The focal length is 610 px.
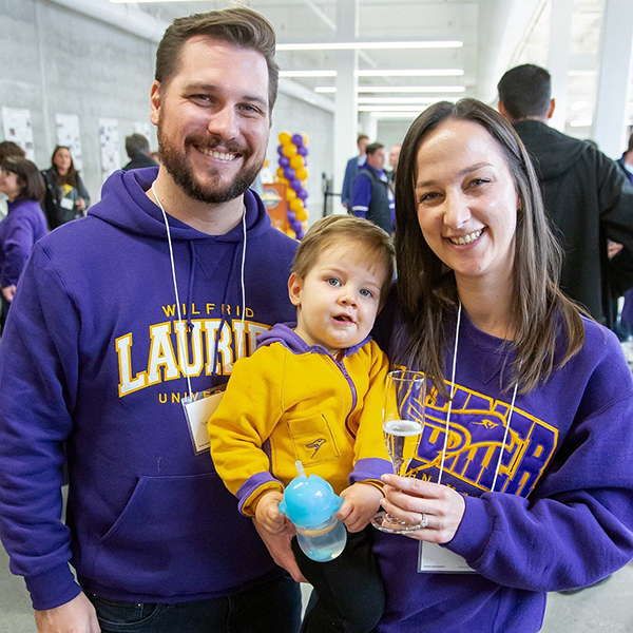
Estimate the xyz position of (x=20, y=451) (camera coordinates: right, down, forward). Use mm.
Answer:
(-619, 281, 1285)

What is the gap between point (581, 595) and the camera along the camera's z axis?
2.87 meters

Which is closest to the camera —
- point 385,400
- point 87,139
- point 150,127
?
point 385,400

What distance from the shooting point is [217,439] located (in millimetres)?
1306

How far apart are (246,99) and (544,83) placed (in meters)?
1.94

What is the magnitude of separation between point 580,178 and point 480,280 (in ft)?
5.34

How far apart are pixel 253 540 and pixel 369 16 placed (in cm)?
1365

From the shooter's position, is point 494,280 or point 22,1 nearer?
point 494,280

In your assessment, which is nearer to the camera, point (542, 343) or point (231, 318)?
point (542, 343)

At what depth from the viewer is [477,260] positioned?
48.8 inches

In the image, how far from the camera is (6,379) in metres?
1.28

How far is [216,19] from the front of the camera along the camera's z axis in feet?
4.48

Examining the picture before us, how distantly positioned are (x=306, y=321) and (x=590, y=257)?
176 cm

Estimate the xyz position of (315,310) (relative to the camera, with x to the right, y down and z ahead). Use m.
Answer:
(0.00, -0.01, 1.40)

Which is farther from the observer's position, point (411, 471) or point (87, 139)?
point (87, 139)

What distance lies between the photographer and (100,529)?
1369 millimetres

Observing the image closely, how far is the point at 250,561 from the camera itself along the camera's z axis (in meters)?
1.44

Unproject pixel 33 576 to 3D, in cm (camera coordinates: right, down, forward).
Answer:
(-59, 54, 128)

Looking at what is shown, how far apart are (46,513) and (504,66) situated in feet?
43.9

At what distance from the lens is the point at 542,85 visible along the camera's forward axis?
2791 millimetres

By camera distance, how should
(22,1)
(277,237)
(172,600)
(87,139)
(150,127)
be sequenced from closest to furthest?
(172,600) → (277,237) → (22,1) → (87,139) → (150,127)

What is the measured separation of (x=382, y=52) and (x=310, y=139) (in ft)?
21.0

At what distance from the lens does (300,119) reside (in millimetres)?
20328
